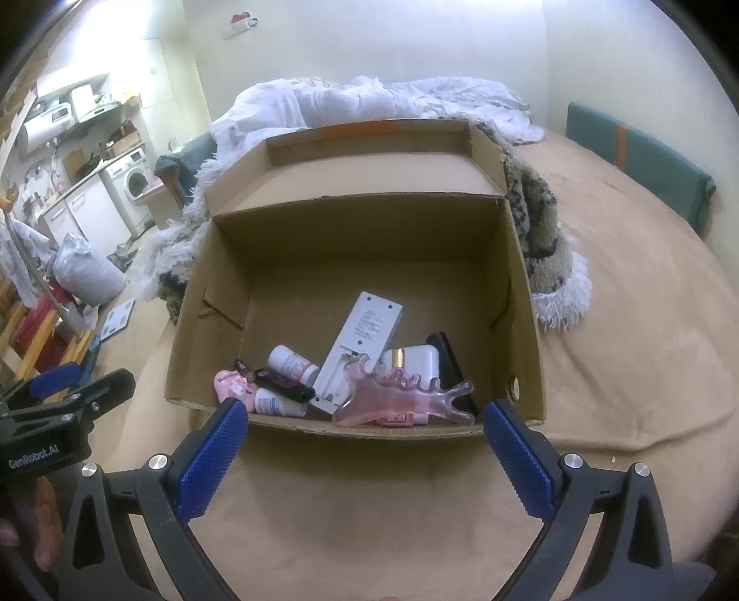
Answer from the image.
The open cardboard box at x=287, y=259 has a depth from the camera of 32 centimetres.
The white remote at x=365, y=342 lies at roughly 27 centimetres from the camera.
Between point x=305, y=145 and the pink figurine at x=231, y=386, the lens is nearest to the pink figurine at x=231, y=386.
Of the two, the black tube at x=284, y=384 and point x=500, y=107, the one nearest the camera is the black tube at x=284, y=384.
The estimated distance from the white case at x=416, y=361 to the white remote at x=365, y=342 is 5 centimetres.
